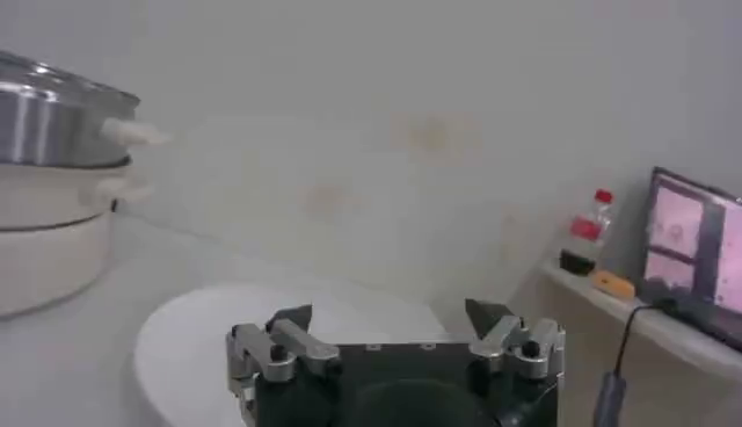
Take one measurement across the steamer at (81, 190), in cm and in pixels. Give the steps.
Physical size: about 22.2 cm
Edges: (81, 77), (81, 290)
Size in the image = 290 - 77 = 213 px
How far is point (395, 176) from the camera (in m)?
0.708
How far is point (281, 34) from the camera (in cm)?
64.2
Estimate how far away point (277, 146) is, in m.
0.678
